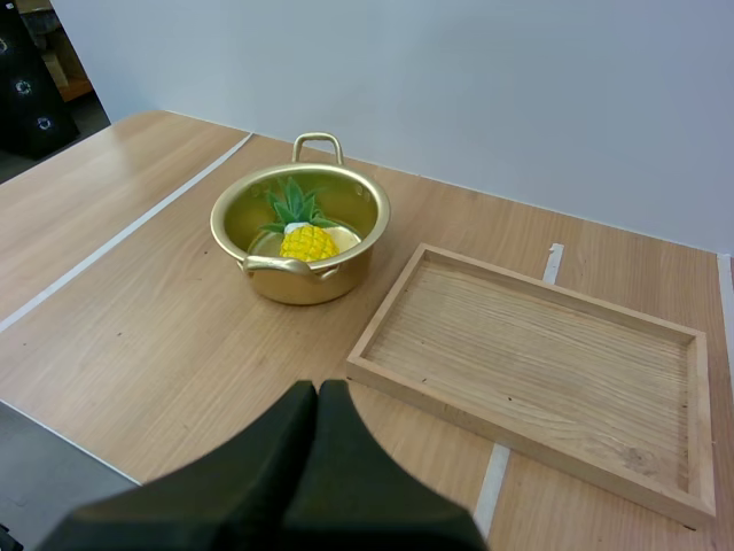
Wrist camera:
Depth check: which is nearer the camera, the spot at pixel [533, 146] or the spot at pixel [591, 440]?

spot at pixel [591, 440]

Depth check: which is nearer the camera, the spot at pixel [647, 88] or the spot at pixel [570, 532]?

spot at pixel [570, 532]

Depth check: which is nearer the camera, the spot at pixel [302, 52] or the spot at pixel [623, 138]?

spot at pixel [623, 138]

